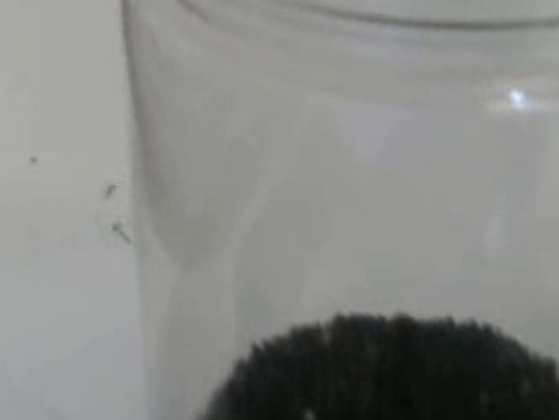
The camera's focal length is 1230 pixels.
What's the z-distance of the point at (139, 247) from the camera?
31.9 cm.
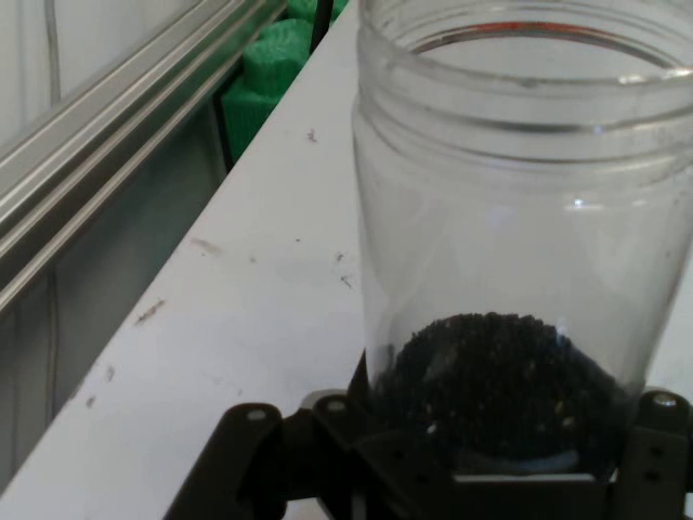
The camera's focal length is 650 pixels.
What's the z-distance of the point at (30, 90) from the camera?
54.4 cm.
